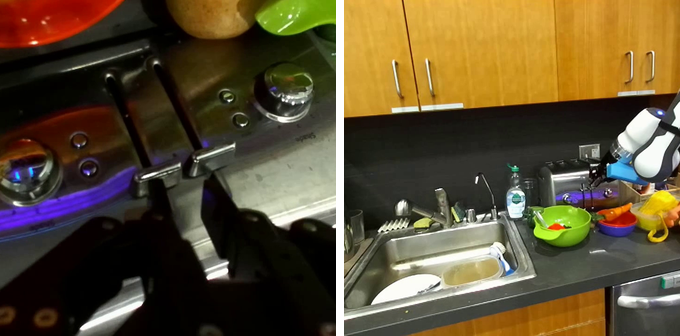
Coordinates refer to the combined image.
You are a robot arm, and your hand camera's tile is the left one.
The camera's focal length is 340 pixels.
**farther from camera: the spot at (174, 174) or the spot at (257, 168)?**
the spot at (257, 168)

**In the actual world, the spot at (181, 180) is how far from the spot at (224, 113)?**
5.5 cm

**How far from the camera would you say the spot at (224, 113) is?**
22.1 cm

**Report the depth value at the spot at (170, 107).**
21.7 cm

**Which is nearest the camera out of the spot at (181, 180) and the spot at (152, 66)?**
the spot at (181, 180)

